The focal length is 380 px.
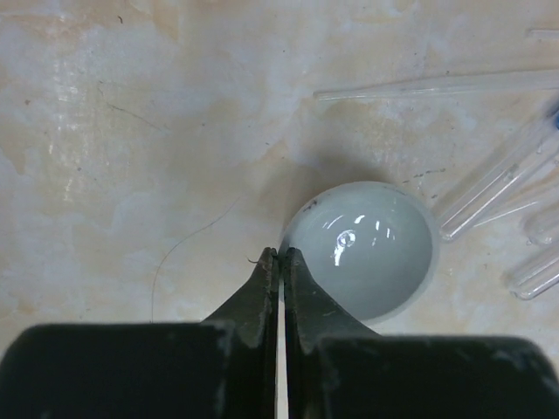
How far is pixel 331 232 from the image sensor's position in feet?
0.520

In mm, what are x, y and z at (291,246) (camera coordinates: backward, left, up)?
(-152, -5, -15)

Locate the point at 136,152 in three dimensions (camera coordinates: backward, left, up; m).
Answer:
(-0.145, 0.055, 0.022)

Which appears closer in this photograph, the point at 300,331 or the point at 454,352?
the point at 454,352

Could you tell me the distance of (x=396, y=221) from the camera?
0.158m

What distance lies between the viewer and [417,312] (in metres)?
0.187

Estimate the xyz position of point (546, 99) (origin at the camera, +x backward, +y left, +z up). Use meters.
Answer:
(-0.152, -0.109, 0.045)

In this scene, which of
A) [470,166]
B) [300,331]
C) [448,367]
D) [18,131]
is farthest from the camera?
[470,166]

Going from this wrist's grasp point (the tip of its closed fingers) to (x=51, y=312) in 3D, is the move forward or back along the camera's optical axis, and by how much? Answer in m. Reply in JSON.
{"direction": "forward", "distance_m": 0.019}

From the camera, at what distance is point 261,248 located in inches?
6.53

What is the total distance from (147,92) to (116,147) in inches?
0.95

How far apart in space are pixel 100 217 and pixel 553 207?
0.201 meters

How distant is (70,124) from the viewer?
0.457 ft

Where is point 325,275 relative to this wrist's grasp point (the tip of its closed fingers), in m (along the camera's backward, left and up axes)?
(-0.015, -0.018, -0.009)

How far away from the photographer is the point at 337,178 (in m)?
0.157

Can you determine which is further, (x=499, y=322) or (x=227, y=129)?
(x=499, y=322)

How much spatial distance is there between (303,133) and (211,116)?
0.036 metres

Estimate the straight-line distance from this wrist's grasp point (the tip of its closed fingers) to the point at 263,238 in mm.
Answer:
18

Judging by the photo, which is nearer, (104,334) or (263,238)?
(104,334)

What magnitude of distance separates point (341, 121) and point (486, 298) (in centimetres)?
12.0

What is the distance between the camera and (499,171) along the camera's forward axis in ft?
0.532

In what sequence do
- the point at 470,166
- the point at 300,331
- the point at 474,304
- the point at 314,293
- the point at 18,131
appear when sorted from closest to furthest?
the point at 300,331
the point at 314,293
the point at 18,131
the point at 470,166
the point at 474,304

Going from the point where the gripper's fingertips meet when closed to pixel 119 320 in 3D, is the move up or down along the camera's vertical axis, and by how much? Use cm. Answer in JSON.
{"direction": "down", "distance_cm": 3.2}

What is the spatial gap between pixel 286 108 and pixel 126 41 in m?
0.061

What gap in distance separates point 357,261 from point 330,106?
67 millimetres

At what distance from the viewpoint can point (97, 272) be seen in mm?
163

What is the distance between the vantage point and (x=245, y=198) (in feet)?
0.513
